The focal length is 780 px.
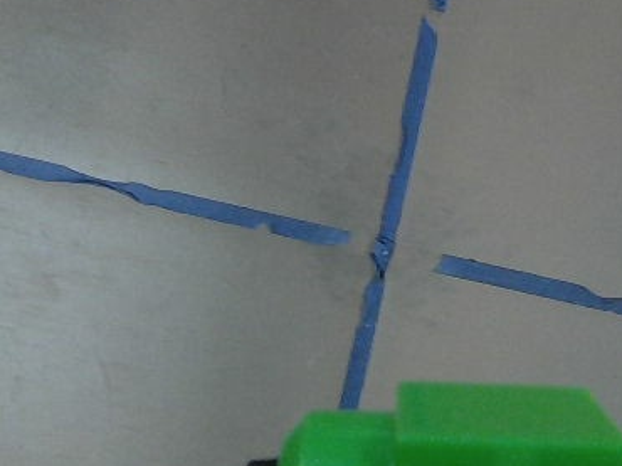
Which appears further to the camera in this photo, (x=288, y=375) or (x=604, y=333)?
(x=288, y=375)

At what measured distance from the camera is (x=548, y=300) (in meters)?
0.384

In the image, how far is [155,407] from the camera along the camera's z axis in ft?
1.386

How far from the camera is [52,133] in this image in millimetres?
405

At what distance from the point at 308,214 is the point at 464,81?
101mm

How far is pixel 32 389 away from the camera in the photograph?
430 millimetres

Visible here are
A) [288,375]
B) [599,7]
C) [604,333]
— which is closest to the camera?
[599,7]

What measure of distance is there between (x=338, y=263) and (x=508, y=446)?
0.272 m

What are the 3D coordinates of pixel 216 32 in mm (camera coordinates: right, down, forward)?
(-46, -98, 385)

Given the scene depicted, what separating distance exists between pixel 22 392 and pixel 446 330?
227 mm

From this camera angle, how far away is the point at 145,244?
40.8 cm

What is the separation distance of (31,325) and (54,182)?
77 millimetres

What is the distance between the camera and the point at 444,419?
0.437 ft

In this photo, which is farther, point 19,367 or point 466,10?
point 19,367

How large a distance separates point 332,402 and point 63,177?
179 millimetres

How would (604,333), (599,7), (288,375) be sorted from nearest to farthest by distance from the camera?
(599,7) < (604,333) < (288,375)

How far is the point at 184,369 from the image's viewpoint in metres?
0.417

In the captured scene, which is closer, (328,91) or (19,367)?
(328,91)

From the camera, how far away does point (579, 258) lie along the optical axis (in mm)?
378

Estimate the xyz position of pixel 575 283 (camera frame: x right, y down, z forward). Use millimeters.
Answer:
(132, 25, 380)

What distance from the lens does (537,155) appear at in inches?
14.69

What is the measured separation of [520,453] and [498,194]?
0.267 metres

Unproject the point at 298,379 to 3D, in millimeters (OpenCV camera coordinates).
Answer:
(-6, 76, 409)
